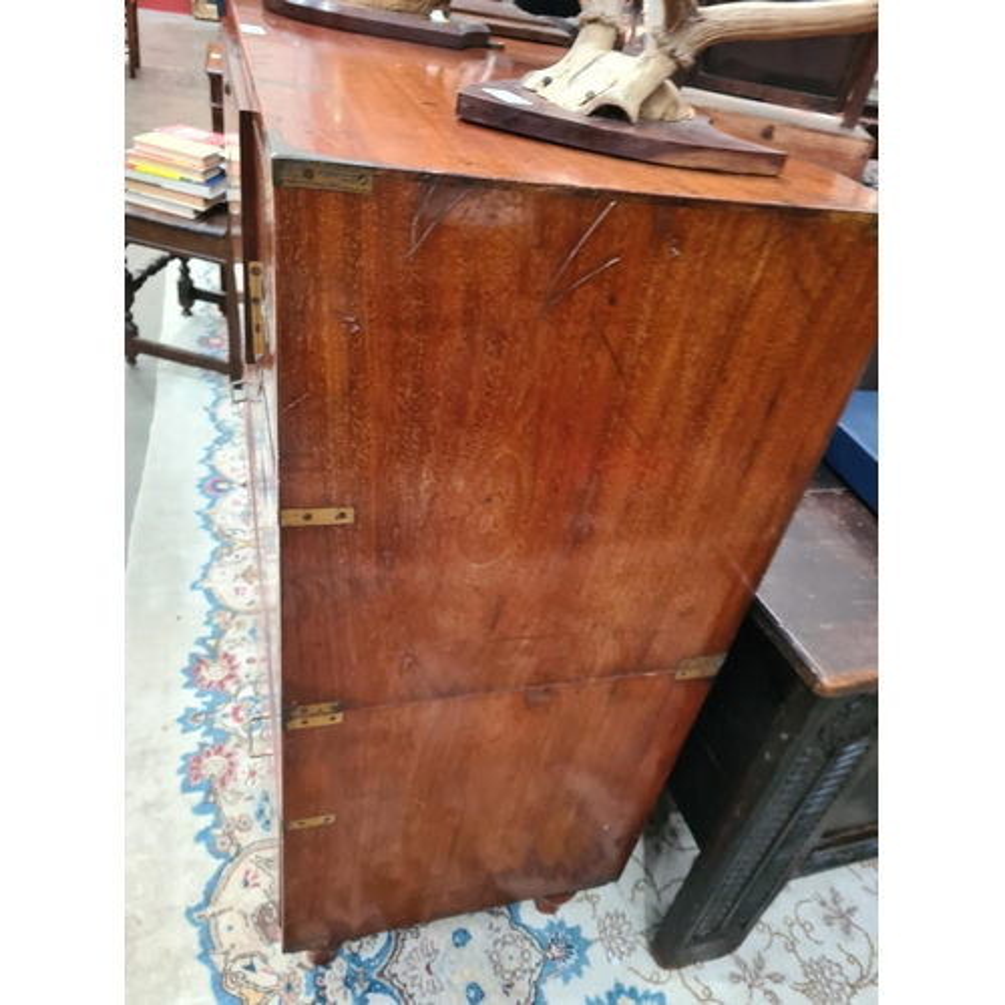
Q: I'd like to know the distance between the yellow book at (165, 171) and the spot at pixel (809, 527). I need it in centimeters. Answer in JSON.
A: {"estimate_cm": 163.1}
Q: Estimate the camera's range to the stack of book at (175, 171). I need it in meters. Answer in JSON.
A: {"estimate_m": 2.285}
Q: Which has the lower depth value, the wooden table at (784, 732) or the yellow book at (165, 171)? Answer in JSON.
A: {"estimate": "wooden table"}
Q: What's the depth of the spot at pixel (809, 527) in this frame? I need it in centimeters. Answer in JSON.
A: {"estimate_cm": 140.2}
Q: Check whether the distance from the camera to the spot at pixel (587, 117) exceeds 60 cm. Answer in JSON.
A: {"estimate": true}
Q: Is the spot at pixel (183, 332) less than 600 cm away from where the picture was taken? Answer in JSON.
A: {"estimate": true}
